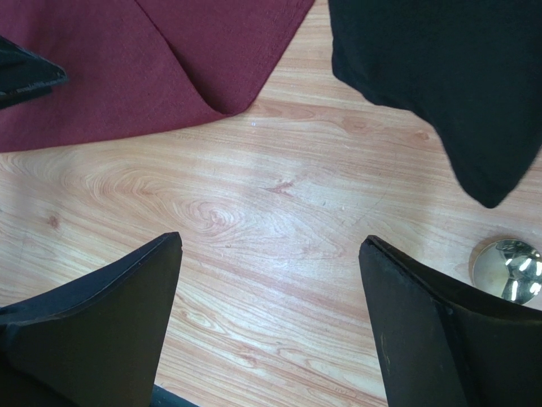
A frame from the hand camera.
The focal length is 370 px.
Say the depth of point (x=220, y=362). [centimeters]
Around 31.3 cm.

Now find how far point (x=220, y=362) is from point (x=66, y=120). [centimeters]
Best guess: 29.3 cm.

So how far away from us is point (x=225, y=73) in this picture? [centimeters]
Approximately 31.6 cm.

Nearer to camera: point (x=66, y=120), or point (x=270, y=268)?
Closer: point (x=270, y=268)

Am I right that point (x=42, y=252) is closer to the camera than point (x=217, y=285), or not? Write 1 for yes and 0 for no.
0

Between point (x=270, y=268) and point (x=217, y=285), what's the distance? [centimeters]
I get 5.2 cm.

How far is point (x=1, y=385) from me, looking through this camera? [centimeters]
5.7 cm or so.

